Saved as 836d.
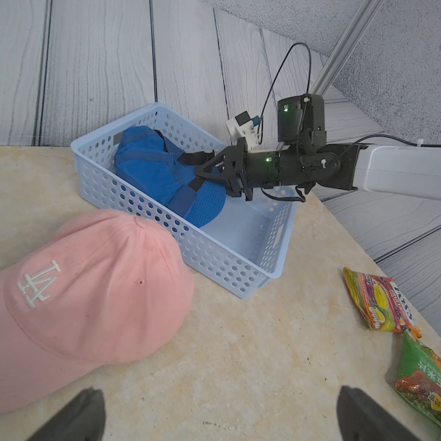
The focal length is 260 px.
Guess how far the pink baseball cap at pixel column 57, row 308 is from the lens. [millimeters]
It's about 228 millimetres away.
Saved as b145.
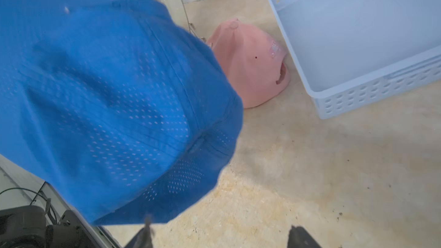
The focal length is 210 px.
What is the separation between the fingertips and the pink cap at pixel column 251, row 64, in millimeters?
About 291 millimetres from the pink cap at pixel column 251, row 64.
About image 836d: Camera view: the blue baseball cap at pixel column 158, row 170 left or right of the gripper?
Easy: left.
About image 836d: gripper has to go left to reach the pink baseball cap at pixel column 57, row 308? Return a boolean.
True
